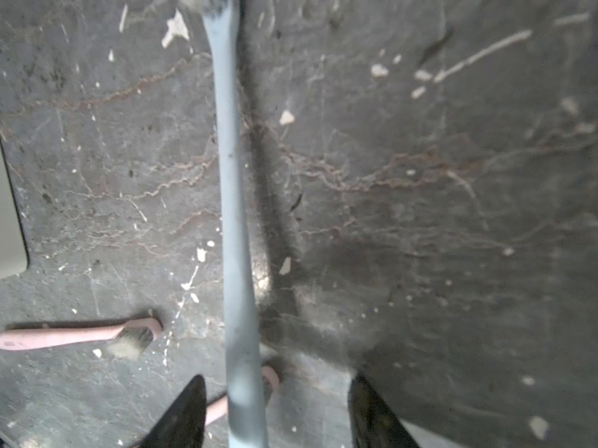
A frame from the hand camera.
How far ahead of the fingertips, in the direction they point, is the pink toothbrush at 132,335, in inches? 1.0
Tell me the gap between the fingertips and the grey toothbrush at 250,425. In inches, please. 1.0
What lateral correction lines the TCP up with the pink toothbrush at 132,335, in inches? 2.7 left
